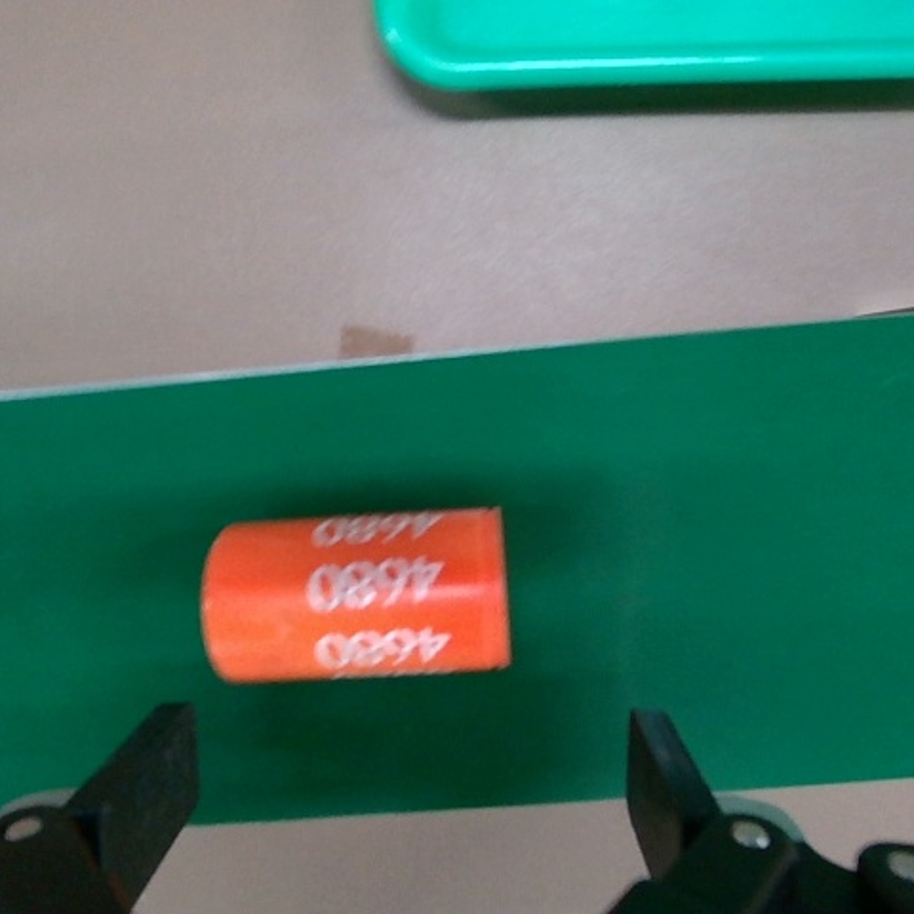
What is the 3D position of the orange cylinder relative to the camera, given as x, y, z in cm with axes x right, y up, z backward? (-2.6, -3.2, -17.7)
